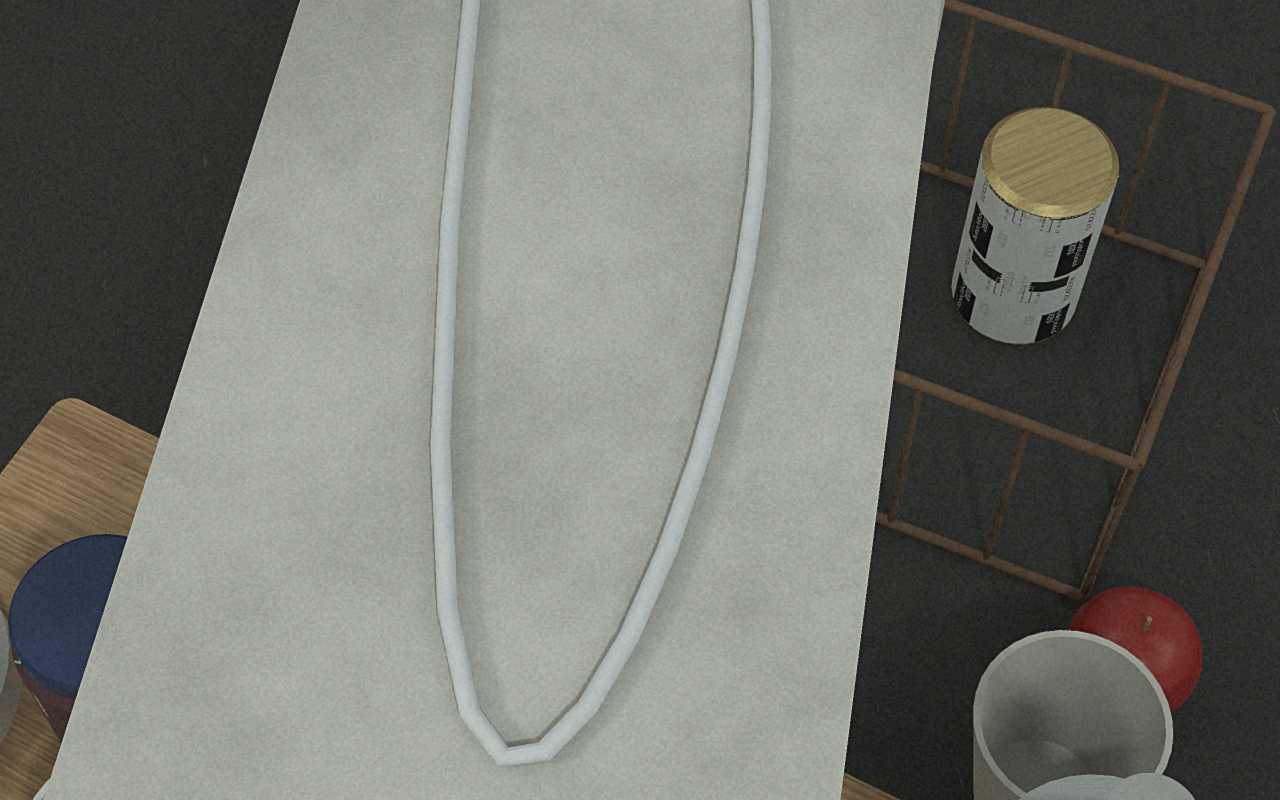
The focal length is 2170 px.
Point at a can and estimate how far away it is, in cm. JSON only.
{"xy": [1033, 224], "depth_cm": 103.5}
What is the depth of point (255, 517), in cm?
45.7
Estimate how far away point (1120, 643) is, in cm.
98.3
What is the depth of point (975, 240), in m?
1.079
